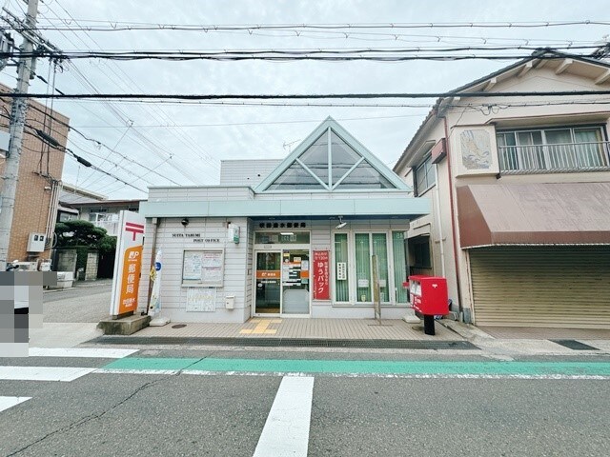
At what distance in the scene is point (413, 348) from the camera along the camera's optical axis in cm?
589

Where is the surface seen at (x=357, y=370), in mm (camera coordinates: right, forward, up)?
(948, 4633, -2553)

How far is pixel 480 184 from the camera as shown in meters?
8.28

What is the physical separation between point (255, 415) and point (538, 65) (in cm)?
1277

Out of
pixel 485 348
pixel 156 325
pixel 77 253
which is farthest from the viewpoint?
pixel 77 253

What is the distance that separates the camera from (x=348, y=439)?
110 inches

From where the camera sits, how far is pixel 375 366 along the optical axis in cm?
488

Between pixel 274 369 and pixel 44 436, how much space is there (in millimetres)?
2975

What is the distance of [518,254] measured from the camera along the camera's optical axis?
7.94m

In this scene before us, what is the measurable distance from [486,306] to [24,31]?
596 inches

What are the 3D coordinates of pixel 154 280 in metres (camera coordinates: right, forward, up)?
(-4.54, 7.82, -1.57)

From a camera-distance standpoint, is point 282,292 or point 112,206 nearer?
point 282,292

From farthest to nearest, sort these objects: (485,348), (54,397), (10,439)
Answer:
(485,348) → (54,397) → (10,439)

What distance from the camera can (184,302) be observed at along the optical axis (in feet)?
27.1

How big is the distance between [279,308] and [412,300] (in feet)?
14.0

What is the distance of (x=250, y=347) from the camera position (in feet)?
19.7

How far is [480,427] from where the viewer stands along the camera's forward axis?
2980mm

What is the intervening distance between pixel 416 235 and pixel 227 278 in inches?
346

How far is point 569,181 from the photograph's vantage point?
8.05 metres

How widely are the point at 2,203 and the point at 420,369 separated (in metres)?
10.5

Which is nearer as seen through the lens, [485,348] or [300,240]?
[485,348]

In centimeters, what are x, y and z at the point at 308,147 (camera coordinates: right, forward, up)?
(12, 966, 304)

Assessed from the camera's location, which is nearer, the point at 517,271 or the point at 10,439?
the point at 10,439
